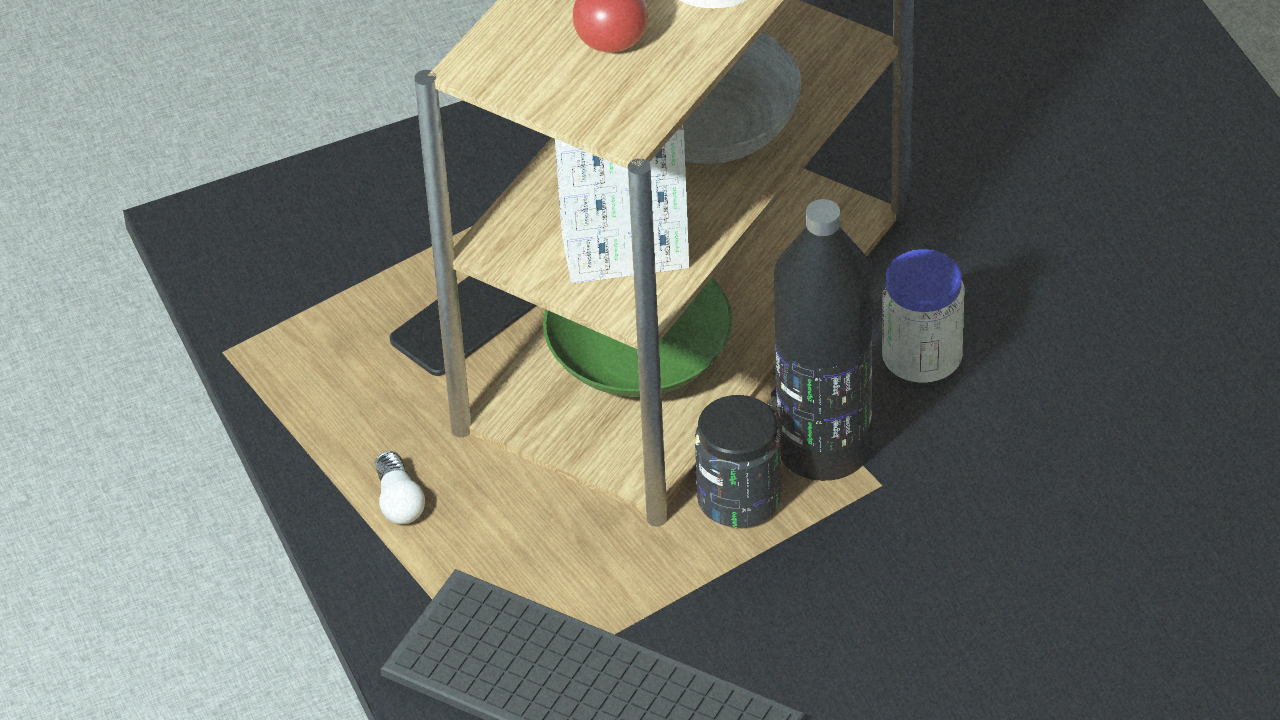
Q1. Guess how far the bottle near <823, 349> is from the lens. Report lengths in meters.
A1. The camera is 3.69 m from the bottle near <823, 349>.

Q2. What's the camera's distance to the keyboard near <553, 666>? Report lengths in meters.
A2. Close to 3.67 m.

Q3. Can you tell how far the jar near <738, 461> is from the camera? Report lengths in meters.
A3. It's about 3.72 m away.

Q4. Estimate how far from the lens the bulb near <398, 490> is. Report lengths in meters.
A4. Around 3.78 m.

Q5. At what distance from the camera does the surface at <440, 601> appear? Report lengths in meters.
A5. It's roughly 3.72 m from the lens.

Q6. Q: distance between the jar near <738, 461> and the bulb near <398, 490>? Report lengths in meters.
A6. ~0.32 m

